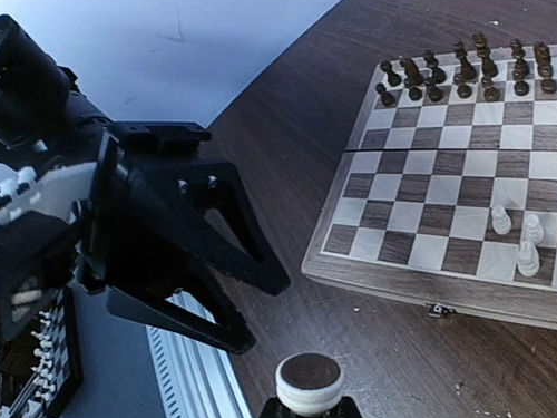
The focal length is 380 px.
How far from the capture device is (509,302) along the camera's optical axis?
9.18 inches

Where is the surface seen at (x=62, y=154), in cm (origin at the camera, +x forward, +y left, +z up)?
(19.3, 12.4, 3.1)

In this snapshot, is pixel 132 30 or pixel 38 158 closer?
pixel 38 158

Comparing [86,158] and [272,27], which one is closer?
[86,158]

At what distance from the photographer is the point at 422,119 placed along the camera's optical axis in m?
0.366

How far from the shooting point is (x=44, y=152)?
0.201 metres

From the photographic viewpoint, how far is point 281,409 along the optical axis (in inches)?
3.23

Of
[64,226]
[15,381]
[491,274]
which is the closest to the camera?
[64,226]

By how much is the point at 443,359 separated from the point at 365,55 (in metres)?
0.438

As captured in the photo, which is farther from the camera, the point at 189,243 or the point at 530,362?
the point at 530,362

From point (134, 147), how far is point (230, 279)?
1.084 ft

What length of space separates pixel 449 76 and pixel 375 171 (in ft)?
0.459

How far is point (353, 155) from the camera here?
404mm

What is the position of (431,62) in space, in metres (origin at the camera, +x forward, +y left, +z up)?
(0.358, -0.161, 0.156)

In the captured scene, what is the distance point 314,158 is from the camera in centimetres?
48.0

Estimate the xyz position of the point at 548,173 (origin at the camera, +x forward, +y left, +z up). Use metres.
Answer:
(0.253, -0.220, 0.030)

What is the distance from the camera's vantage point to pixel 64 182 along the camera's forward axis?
15.6cm

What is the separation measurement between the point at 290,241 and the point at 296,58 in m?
0.374

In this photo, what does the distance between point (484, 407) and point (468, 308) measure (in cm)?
7.9

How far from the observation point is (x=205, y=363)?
1.395ft

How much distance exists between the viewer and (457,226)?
0.289 metres

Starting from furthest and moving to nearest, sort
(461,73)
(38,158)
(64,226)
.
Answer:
(461,73) → (38,158) → (64,226)

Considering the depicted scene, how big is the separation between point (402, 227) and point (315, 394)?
269 millimetres
